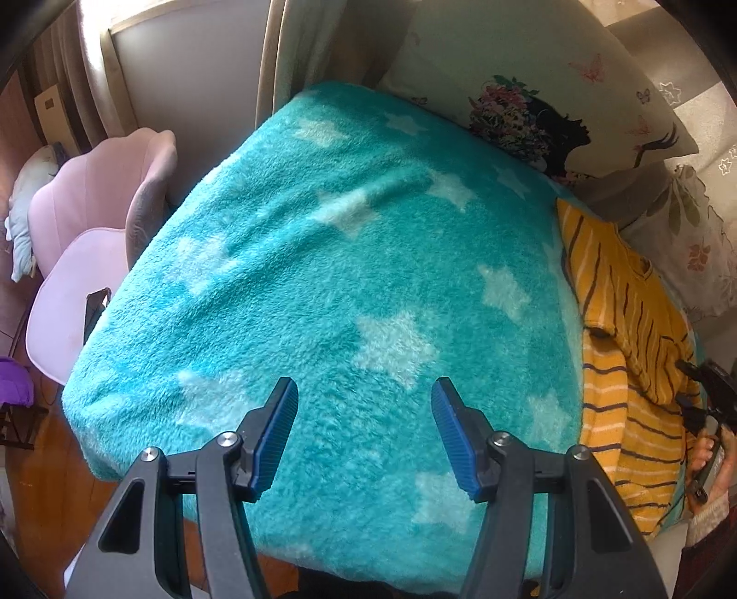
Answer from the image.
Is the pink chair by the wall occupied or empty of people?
Empty
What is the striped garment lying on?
It is lying on a bed with a fluffy cover.
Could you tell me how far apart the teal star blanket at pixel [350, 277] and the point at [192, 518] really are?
roughly 20.0 cm
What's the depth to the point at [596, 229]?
The depth is 29.5 cm.
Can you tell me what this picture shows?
A two-jawed gripper is held over a bed with a teal star-patterned blanket, a striped yellow garment and pillows, with a pink chair off to the left.
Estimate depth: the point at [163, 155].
40.2 cm.
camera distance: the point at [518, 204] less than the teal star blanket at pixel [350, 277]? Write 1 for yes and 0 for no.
0
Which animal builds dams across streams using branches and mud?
The beaver
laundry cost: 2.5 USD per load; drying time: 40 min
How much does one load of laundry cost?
2.5 USD per load
